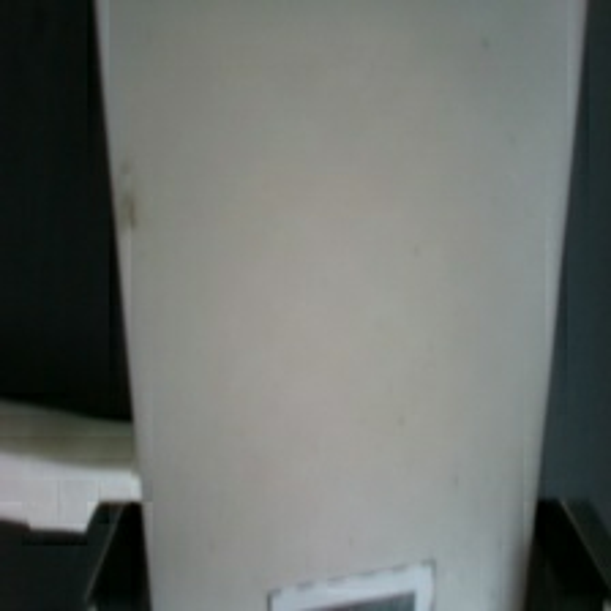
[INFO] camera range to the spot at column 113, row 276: 9.0 inches.
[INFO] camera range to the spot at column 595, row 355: 9.9 inches.
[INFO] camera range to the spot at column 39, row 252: 8.8 inches.
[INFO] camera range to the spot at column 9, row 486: 8.8 inches.
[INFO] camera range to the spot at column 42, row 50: 8.2 inches.
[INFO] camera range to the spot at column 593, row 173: 9.1 inches.
